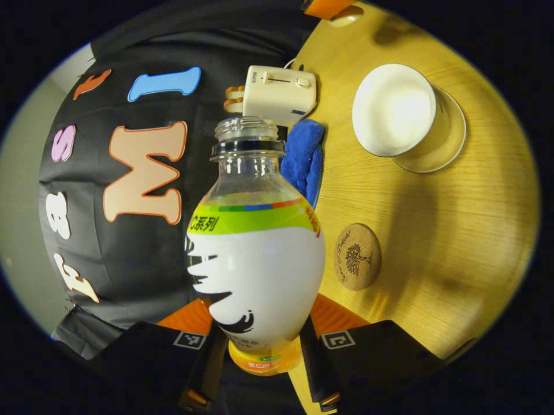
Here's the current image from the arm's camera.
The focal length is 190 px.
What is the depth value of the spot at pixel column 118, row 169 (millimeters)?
449 mm
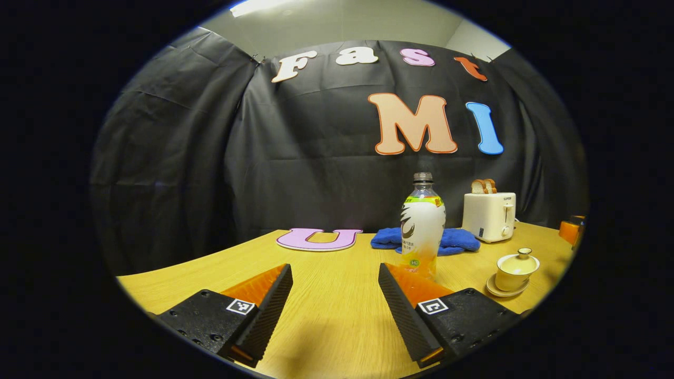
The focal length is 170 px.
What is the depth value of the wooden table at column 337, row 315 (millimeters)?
177 mm
